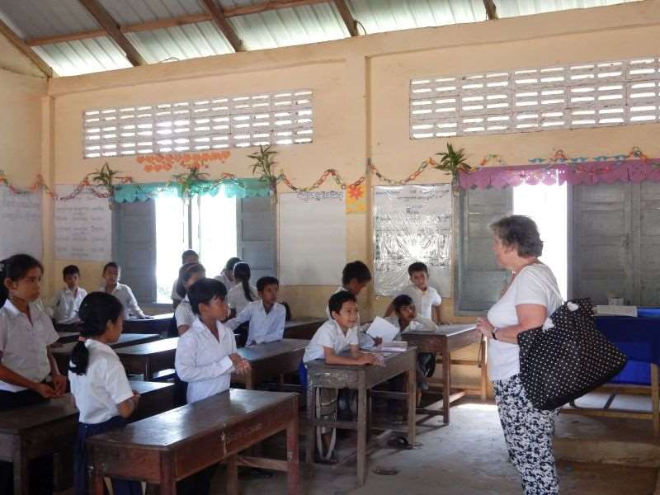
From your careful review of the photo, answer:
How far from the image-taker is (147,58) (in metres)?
8.37

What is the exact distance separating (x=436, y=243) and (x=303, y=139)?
182 centimetres

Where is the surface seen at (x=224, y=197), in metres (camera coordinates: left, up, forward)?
(1.17, 0.55, 8.03)

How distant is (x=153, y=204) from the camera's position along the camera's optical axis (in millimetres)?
8398

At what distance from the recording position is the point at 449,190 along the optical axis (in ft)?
22.8

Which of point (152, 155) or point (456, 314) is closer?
point (456, 314)

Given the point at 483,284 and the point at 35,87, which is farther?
the point at 35,87

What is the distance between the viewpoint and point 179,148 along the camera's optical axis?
8258 mm

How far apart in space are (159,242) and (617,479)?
5.68m

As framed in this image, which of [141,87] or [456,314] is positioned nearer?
[456,314]

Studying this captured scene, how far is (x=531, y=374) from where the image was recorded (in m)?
2.79

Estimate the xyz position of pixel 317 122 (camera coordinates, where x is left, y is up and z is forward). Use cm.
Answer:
(13, 130, 753)

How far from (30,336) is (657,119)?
209 inches

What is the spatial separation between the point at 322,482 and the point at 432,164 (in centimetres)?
366

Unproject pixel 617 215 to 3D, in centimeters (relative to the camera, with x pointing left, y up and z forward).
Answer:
(-253, 28, 636)

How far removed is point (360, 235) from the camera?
23.8 feet

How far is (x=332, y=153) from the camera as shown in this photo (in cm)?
743

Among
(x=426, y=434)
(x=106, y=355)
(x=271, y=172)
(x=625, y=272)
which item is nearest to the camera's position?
(x=106, y=355)

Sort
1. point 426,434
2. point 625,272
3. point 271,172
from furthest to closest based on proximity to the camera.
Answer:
point 271,172, point 625,272, point 426,434

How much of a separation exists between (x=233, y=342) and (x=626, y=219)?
4.17 metres

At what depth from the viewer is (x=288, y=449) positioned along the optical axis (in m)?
3.54

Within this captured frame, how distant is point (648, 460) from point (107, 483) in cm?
350

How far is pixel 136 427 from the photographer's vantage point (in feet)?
9.14
